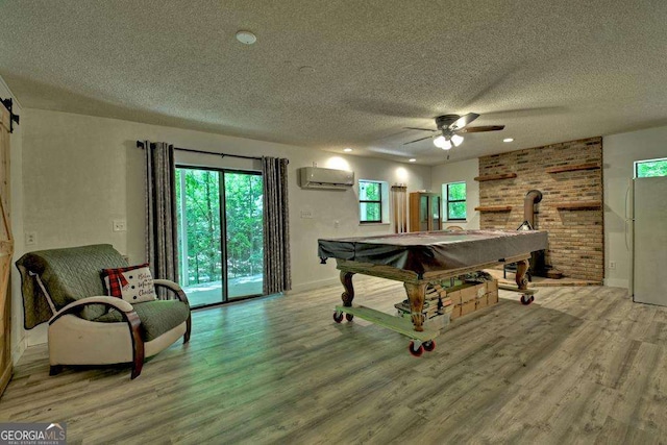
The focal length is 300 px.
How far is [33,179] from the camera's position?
10.4 feet

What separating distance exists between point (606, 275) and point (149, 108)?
7122 millimetres

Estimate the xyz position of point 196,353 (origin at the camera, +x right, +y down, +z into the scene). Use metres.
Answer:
(-1.28, 1.22, 2.82)

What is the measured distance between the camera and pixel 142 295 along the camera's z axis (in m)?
2.94

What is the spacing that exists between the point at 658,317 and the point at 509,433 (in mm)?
3263

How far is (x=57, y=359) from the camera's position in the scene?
7.93 ft

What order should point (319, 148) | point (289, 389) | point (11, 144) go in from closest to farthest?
point (289, 389) → point (11, 144) → point (319, 148)

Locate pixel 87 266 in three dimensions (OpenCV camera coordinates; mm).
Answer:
(-2279, 405, 2801)

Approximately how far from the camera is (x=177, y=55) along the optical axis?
227cm

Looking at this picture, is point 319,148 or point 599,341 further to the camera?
point 319,148

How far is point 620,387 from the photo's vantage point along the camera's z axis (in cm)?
212

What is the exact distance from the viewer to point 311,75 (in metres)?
2.63

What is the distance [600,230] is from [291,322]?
5313mm

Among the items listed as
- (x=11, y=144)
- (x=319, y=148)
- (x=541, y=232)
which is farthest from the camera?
(x=319, y=148)

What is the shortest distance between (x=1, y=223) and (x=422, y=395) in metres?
3.43

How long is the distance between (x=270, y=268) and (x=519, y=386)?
3.48 m

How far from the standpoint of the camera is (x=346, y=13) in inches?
71.7

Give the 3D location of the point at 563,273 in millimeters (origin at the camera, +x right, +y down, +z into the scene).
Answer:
(4169, 926, 5496)

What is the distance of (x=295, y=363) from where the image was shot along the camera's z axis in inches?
102

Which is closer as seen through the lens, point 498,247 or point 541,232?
point 498,247

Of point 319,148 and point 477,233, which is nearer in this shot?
point 477,233

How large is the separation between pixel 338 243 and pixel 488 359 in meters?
1.70

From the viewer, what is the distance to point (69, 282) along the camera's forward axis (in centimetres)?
257
